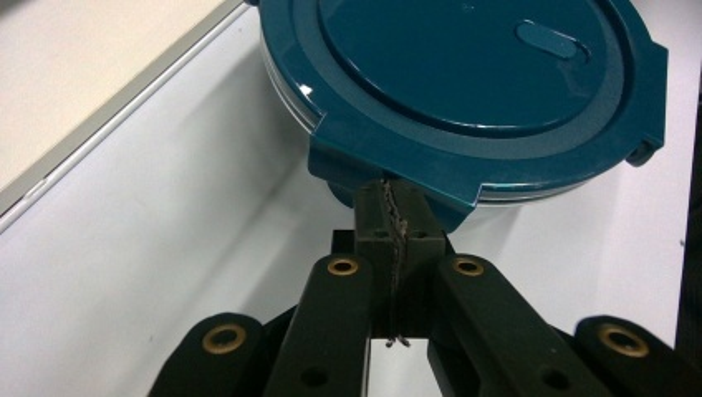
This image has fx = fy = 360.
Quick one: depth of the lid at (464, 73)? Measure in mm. around 106 mm
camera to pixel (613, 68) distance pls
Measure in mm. around 121 mm
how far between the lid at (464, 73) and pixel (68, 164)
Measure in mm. around 171 mm
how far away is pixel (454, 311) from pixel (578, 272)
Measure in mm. around 135 mm
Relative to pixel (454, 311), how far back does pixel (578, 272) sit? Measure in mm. around 103 mm
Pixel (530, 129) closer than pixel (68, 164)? yes
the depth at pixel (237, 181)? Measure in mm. around 169 mm
